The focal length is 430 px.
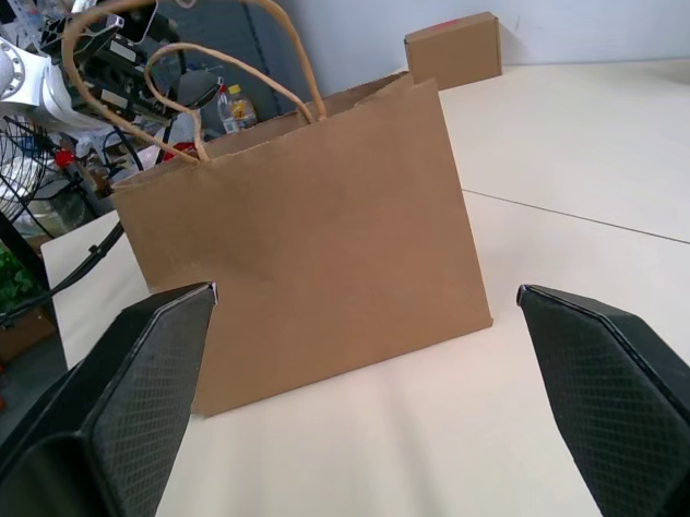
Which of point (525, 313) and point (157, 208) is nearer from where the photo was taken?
point (525, 313)

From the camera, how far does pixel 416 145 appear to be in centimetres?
22.0

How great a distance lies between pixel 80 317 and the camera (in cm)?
43.2

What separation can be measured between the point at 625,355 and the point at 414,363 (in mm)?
209

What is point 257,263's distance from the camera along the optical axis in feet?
0.77

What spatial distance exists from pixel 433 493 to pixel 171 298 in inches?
6.77

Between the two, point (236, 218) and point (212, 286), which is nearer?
point (212, 286)

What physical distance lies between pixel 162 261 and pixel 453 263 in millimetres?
163

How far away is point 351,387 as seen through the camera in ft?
0.88

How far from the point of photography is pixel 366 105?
0.21 metres

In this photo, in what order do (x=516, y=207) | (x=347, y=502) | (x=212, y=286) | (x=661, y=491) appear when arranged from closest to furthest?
(x=661, y=491), (x=212, y=286), (x=347, y=502), (x=516, y=207)

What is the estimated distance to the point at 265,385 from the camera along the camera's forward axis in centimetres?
26.7

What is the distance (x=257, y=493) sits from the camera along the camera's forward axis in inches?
8.93

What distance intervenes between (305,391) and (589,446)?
0.713 feet

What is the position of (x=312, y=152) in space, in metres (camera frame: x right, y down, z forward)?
(-0.016, -0.053, 0.215)

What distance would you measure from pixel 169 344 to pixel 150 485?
0.02m

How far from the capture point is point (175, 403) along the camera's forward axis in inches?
3.01

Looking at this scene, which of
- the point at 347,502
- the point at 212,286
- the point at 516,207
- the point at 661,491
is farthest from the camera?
the point at 516,207

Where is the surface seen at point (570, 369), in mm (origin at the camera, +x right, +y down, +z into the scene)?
(42, 21, 81)

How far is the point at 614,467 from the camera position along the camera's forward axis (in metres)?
0.07

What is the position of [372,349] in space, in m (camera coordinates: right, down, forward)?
(0.017, 0.056, 0.267)
